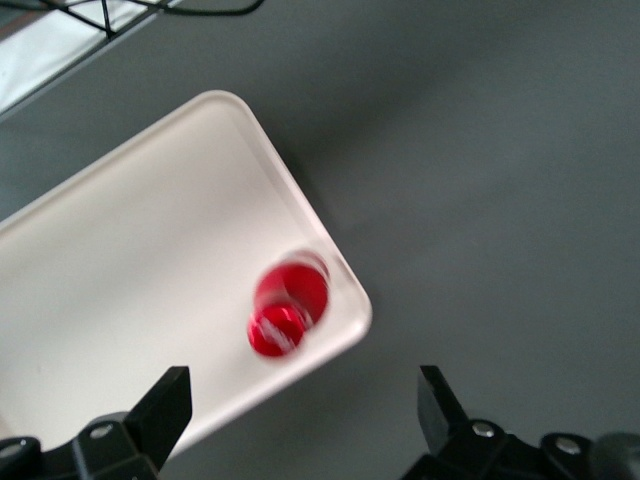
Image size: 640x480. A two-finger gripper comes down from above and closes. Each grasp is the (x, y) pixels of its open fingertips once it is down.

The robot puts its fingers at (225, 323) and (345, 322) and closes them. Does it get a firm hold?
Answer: Yes

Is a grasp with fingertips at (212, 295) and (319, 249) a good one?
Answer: No

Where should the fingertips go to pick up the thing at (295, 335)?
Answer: [[286, 374], [287, 253]]

